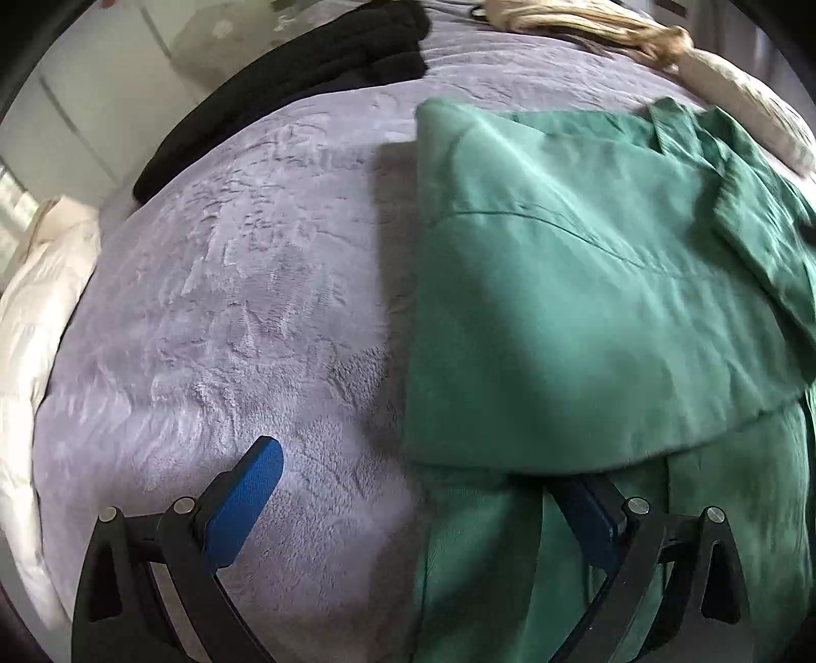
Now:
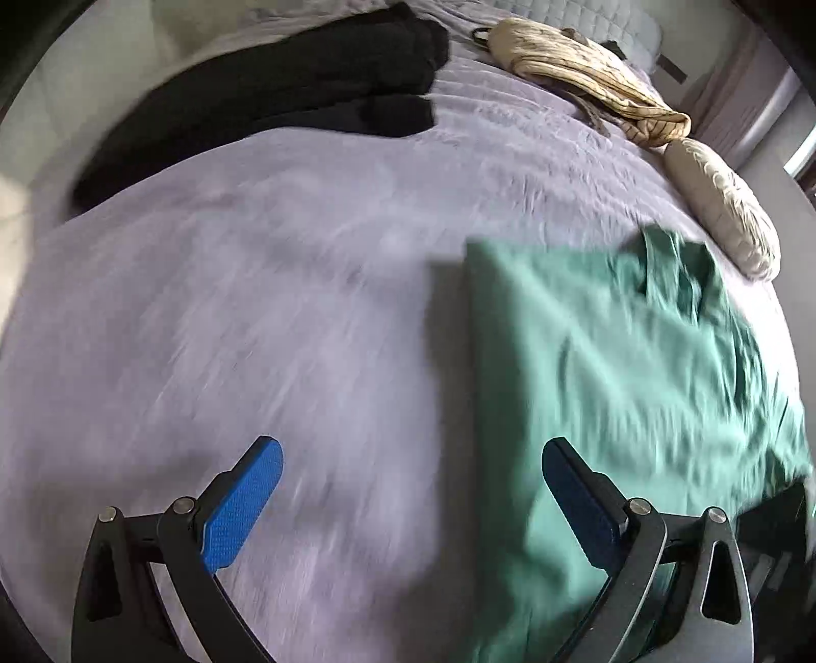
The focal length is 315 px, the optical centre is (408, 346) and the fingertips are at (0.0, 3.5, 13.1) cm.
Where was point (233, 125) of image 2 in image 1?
[260, 110]
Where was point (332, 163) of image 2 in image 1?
[339, 105]
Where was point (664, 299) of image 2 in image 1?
[685, 148]
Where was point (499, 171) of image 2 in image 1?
[488, 80]
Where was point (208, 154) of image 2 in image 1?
[241, 131]
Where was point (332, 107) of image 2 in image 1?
[338, 77]
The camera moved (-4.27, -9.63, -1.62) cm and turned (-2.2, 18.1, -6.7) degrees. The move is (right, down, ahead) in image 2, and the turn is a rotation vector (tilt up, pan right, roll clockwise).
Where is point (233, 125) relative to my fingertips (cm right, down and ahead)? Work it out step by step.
In image 1: (260, 110)
Lens distortion: too large to triangulate
Depth by eye ~ 18.4 cm
Right of the camera ~ -14.7 cm
Down from the camera ~ -18.5 cm
Offset = (right, down, depth) - fingertips = (-14.7, -18.5, 18.4) - (0.0, 3.5, 13.1) = (-14.7, -22.0, 5.3) cm
Is that point where the fingertips would close? no
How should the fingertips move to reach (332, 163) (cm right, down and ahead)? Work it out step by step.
In image 1: (339, 105)
Lens distortion: too large to triangulate
Depth by eye ~ 19.2 cm
Right of the camera ~ -5.4 cm
Down from the camera ~ -13.0 cm
Offset = (right, down, depth) - fingertips = (-5.4, -13.0, 19.2) - (0.0, 3.5, 13.1) = (-5.4, -16.5, 6.1) cm
Is that point where the fingertips would close? no
